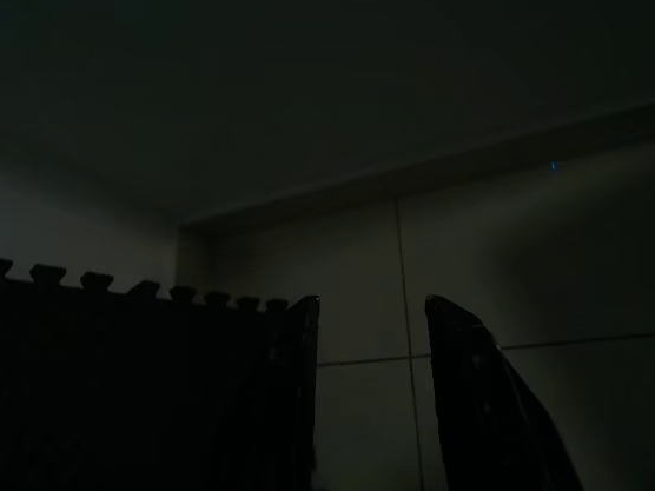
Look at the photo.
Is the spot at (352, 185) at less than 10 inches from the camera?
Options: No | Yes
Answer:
No
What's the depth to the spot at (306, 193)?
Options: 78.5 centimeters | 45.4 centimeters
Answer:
78.5 centimeters
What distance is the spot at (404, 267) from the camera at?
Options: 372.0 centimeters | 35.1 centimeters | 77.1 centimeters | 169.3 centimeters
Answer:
77.1 centimeters
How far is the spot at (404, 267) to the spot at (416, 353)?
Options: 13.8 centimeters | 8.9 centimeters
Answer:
13.8 centimeters
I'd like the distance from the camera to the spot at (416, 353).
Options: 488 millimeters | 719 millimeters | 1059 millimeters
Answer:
719 millimeters
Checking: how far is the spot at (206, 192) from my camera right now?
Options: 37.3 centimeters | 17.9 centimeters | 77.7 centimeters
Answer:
77.7 centimeters
